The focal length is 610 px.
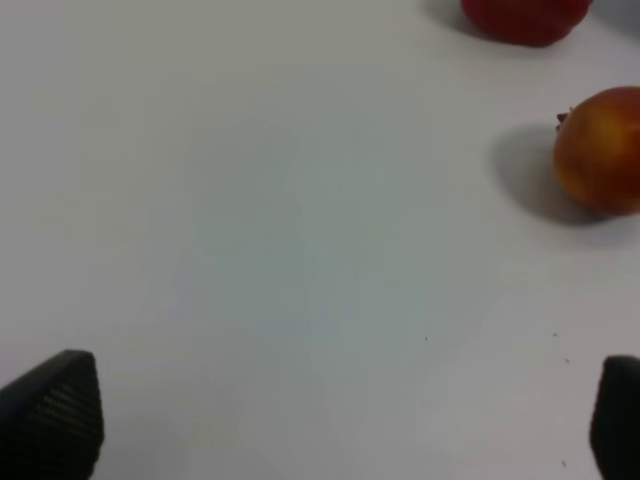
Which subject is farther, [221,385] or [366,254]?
[366,254]

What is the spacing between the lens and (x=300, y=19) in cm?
51.9

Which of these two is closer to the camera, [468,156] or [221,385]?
[221,385]

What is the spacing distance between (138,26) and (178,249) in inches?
8.98

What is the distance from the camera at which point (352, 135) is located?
1.468ft

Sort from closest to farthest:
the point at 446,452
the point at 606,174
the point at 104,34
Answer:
the point at 446,452, the point at 606,174, the point at 104,34

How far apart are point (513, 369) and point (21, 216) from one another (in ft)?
1.066

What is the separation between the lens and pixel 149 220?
1.330 feet

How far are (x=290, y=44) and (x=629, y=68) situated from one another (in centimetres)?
27.0

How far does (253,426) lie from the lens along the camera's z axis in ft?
1.086

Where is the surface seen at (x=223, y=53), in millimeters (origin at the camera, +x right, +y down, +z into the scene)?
(-77, -148, 495)

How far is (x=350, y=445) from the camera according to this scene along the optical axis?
325mm

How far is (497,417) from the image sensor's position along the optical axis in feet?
1.092

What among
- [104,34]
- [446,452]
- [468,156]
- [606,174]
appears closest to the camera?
[446,452]

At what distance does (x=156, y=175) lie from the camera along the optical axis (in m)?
0.426

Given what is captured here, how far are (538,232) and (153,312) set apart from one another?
0.251 meters

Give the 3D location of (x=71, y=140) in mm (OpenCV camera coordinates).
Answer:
(-179, -69, 443)

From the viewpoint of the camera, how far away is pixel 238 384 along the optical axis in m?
0.344

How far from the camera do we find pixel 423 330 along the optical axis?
1.187 ft

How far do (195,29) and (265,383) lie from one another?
314mm

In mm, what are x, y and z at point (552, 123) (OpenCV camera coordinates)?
(173, -84, 454)

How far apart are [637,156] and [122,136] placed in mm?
342

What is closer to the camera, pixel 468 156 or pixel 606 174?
pixel 606 174
